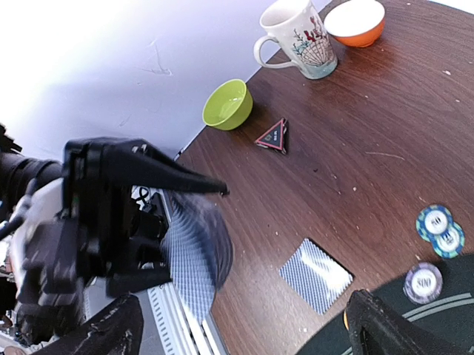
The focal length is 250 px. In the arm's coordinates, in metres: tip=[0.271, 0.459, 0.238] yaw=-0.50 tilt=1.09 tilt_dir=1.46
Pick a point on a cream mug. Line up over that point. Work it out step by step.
Cream mug: at (296, 37)
Where the gripper would land: (358, 303)
Gap right in the picture ≈ 0.030 m (measured in the arm's xy plane; from this camera angle, the point appears left of the landing spot)
Gap up in the picture ≈ 0.357 m
Picture right, in the arm's axes = (cos(yaw), sin(yaw)) = (cos(-0.50), sin(-0.50)) = (0.878, -0.479)
Picture up, in the arm's axes = (-sin(yaw), cos(yaw)) = (0.479, 0.878)
Move = gap right · picture right + gap up · picture up = 0.030 · (0.878, -0.479) + 0.357 · (0.479, 0.878) = (0.197, 0.299) m
Goal = tip + move = (0.271, 0.459) + (0.197, 0.299) = (0.468, 0.758) m
Length of the move = √(0.197² + 0.299²) = 0.358 m
Lined up already (within 0.02 m)? 0.358 ≥ 0.02, so no
